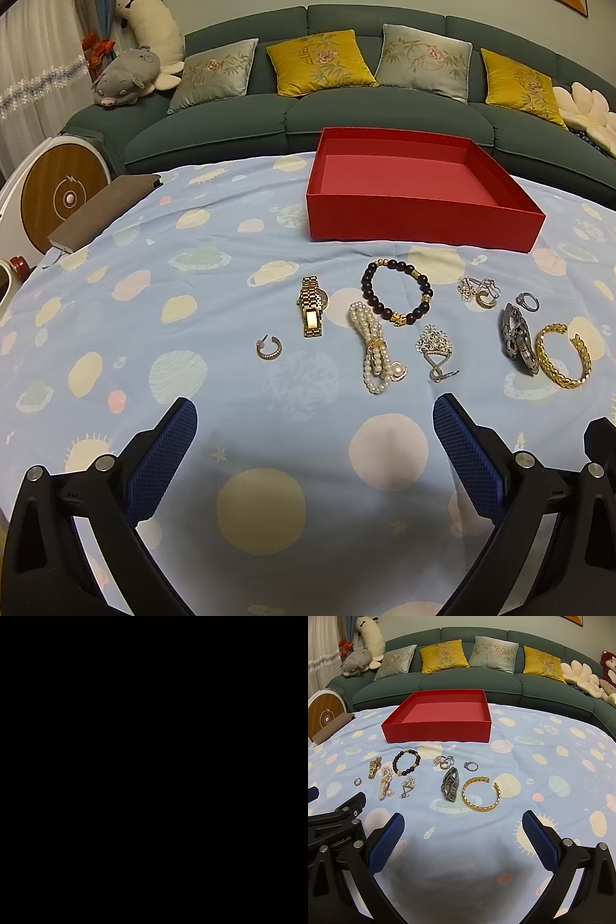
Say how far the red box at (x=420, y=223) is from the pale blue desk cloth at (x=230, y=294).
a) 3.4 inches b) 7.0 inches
b
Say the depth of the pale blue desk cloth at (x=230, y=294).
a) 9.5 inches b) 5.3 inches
a
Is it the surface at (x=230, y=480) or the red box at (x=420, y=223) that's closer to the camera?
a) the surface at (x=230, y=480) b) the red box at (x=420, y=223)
a
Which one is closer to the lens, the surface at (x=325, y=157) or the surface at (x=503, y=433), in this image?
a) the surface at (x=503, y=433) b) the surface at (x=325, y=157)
a
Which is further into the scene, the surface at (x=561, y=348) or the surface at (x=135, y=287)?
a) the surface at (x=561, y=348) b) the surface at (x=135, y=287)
b
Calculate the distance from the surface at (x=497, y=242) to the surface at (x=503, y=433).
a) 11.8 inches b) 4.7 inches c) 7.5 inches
c
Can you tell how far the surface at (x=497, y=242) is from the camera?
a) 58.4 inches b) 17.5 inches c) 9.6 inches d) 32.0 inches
c
